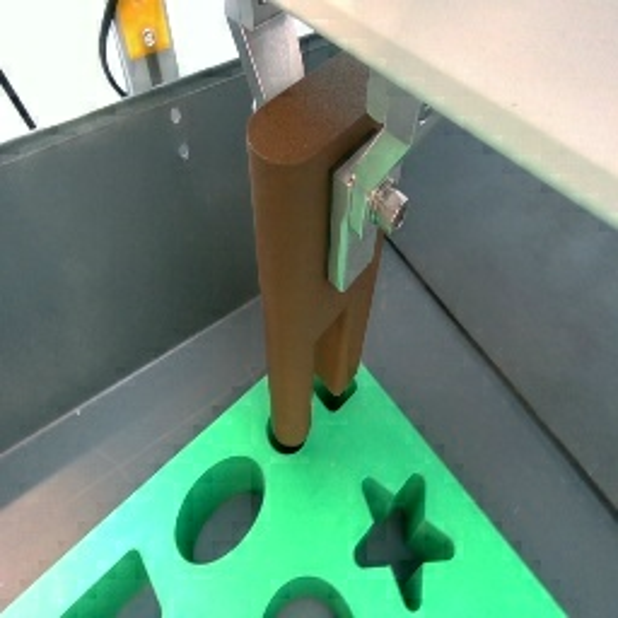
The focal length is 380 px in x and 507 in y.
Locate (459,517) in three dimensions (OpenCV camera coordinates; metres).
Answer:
(0.091, 0.090, 0.215)

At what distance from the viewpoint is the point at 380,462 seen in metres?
0.230

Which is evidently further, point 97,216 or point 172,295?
point 172,295

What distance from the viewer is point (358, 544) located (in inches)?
8.31

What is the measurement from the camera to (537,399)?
11.61 inches

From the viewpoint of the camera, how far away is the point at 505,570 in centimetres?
20.2

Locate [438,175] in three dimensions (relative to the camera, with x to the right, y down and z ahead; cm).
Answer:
(13.1, -9.6, 35.9)

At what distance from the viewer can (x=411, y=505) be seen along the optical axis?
0.241 m

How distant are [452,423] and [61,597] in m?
0.268

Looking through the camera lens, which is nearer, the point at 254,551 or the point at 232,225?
the point at 254,551

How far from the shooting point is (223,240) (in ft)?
1.034

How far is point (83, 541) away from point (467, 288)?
318 mm

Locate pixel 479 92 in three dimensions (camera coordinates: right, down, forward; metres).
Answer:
(0.032, -0.029, 0.067)

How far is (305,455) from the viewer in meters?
0.232

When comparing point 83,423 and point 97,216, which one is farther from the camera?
point 83,423

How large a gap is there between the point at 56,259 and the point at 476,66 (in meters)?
0.271

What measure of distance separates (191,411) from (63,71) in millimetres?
442

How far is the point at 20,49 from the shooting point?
481 millimetres

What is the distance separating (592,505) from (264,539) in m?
0.238

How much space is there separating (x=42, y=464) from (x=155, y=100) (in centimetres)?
21.4

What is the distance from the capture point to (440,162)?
1.176 ft

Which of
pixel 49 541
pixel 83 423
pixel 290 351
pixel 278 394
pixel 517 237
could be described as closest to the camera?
pixel 290 351

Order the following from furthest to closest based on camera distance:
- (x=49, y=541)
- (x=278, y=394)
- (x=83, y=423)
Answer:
1. (x=83, y=423)
2. (x=49, y=541)
3. (x=278, y=394)
